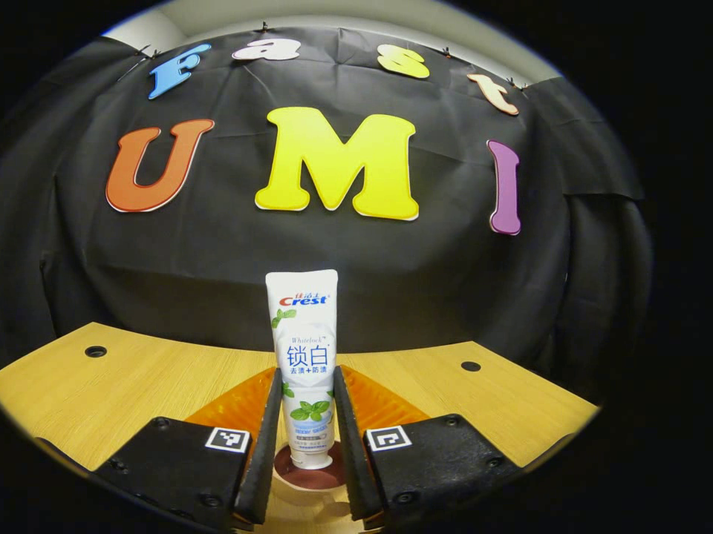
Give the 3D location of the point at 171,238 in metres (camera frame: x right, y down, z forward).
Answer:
(-0.364, -0.070, 0.365)

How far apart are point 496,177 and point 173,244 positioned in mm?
797

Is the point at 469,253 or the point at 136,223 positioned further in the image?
the point at 469,253

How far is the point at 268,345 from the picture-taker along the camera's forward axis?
455mm

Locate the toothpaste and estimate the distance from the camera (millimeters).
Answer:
(305,356), 122 millimeters

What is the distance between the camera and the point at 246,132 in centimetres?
39.5

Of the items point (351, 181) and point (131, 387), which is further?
point (351, 181)

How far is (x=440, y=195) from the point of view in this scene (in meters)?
0.508

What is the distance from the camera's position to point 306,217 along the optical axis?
1.469 feet

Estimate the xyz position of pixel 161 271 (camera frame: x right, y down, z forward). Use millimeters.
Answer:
(-391, 9, 363)

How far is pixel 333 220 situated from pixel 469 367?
45.8cm

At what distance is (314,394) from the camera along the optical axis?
121 mm

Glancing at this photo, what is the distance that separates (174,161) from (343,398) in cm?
56.4

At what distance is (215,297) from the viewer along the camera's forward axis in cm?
40.6

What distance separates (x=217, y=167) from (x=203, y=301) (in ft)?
1.048

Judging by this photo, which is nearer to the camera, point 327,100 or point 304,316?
point 304,316

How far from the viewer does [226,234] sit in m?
0.404

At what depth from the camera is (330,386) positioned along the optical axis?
126 mm
